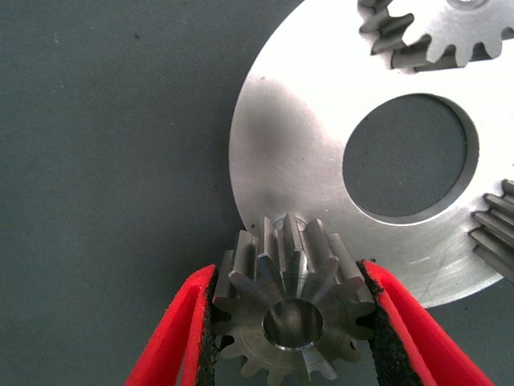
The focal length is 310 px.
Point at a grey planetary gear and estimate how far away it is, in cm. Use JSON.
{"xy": [293, 317], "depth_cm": 8.3}
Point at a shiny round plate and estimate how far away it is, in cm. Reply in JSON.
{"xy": [290, 153], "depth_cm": 11.1}
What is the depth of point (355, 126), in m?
0.11
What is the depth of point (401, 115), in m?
0.11
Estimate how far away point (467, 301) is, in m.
0.14
